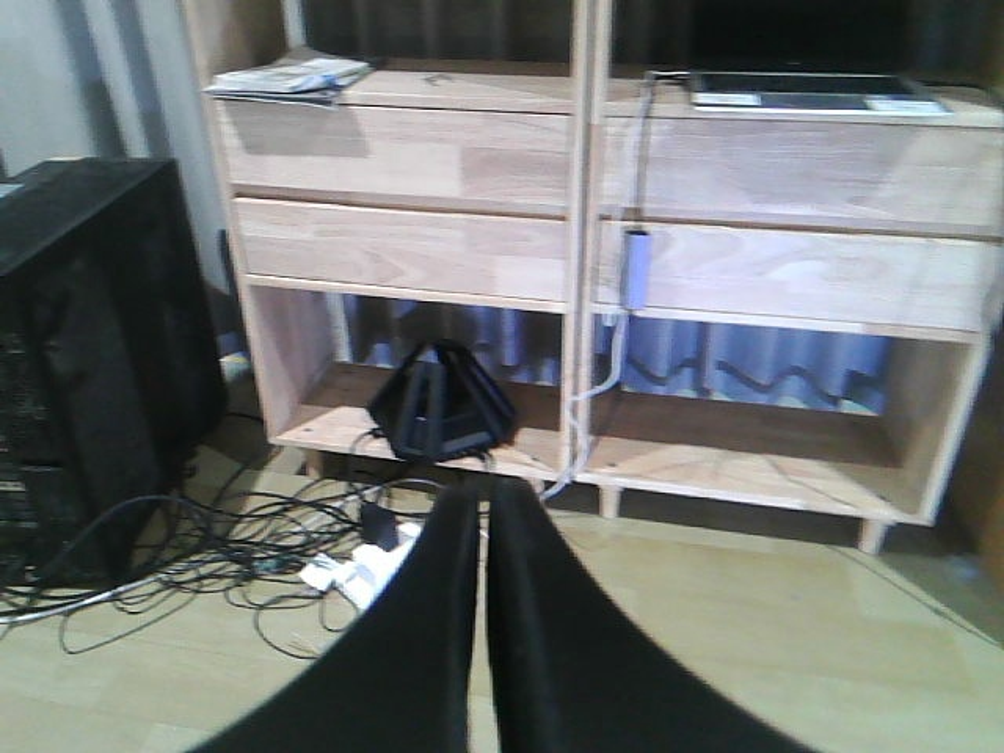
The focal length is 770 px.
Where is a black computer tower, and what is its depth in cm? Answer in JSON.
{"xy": [113, 392], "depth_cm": 130.1}
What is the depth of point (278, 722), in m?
0.061
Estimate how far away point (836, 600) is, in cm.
129.1
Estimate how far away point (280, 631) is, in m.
1.238
